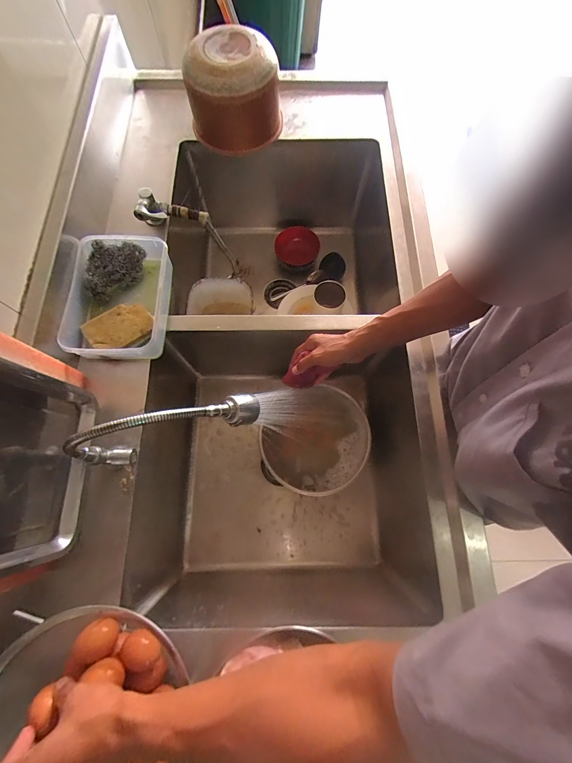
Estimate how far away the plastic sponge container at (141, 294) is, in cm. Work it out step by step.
Opposite edges: (114, 235), (114, 360)
Real span ≈ 24.6 cm
Span in pixels = 360 - 235 = 125 px
Focal length ≈ 300 px
Distance from the camera = focal length * real span / span in pixels = 300 * 24.6 / 125 = 59.0 cm
